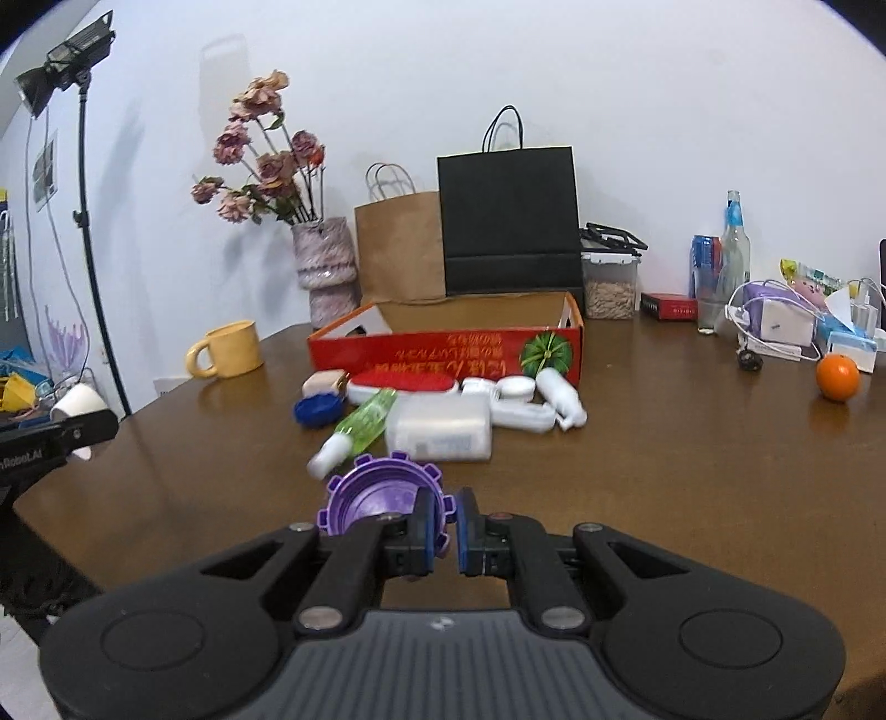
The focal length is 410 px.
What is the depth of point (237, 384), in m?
0.601
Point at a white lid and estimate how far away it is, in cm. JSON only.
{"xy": [336, 448], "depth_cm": 33.6}
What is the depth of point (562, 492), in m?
0.289
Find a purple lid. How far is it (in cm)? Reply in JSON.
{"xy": [380, 486], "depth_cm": 15.2}
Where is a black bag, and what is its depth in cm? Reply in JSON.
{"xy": [509, 206], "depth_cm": 68.1}
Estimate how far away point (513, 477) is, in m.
0.314
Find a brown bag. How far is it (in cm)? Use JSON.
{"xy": [398, 231], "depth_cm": 80.0}
